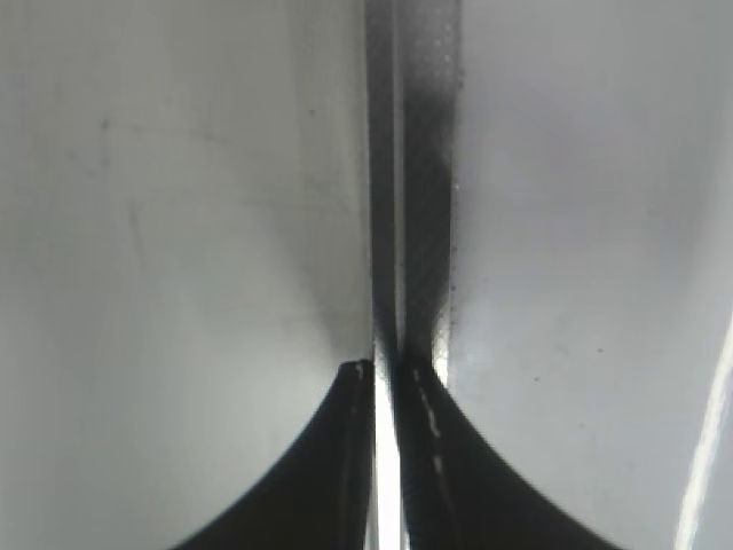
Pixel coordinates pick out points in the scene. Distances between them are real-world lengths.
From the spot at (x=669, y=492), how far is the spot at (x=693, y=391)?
around 2.9 cm
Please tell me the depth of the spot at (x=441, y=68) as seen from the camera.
around 10.1 cm
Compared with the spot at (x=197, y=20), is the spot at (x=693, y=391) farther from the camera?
yes
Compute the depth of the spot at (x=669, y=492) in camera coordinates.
around 13.9 cm
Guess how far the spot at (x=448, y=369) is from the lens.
around 12.4 cm
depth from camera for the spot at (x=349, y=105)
around 10.4 cm
